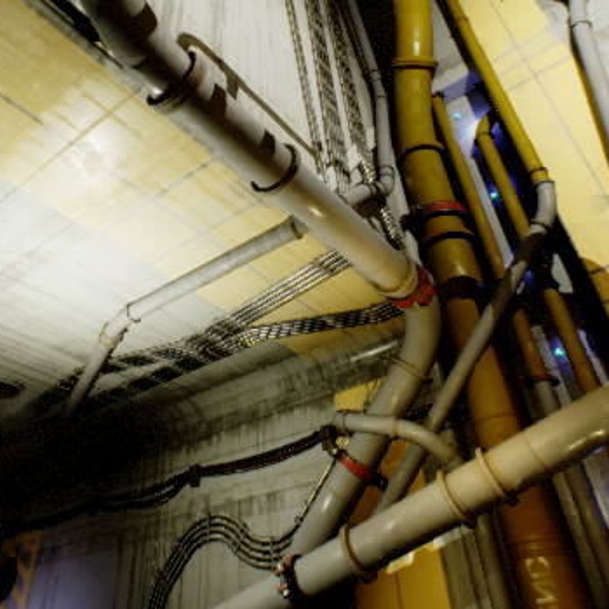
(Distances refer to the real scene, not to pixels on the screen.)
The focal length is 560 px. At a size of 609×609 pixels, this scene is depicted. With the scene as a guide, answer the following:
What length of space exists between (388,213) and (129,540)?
797 centimetres

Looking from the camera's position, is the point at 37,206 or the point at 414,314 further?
the point at 414,314

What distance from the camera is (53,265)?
7492mm

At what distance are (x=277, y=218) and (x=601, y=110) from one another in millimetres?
5243

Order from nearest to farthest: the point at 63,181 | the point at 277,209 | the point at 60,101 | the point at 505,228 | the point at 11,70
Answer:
the point at 11,70, the point at 60,101, the point at 63,181, the point at 277,209, the point at 505,228

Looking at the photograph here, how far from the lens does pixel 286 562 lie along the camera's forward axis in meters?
7.80

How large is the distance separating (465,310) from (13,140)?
6628mm

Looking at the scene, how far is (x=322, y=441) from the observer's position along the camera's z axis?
9.59 meters

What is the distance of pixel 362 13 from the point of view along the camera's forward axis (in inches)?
553

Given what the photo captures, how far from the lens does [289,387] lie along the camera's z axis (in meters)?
10.5

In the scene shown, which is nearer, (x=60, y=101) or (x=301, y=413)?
(x=60, y=101)

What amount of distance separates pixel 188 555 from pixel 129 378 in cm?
315

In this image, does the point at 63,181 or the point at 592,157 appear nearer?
the point at 63,181

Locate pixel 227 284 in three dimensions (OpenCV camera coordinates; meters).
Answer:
(-1.16, -0.34, 8.17)

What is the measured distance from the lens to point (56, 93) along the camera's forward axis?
16.8 feet

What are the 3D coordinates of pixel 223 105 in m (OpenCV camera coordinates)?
(-0.76, -1.86, 4.91)

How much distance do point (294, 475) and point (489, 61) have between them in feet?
27.9

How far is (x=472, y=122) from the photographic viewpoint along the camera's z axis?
36.0 feet

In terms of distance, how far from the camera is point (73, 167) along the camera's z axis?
19.6ft

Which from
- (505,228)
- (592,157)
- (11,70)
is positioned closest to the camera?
(11,70)

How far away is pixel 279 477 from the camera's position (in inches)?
390

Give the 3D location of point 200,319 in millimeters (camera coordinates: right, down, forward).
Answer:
(-1686, 183, 8950)

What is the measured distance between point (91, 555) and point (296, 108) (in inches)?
384
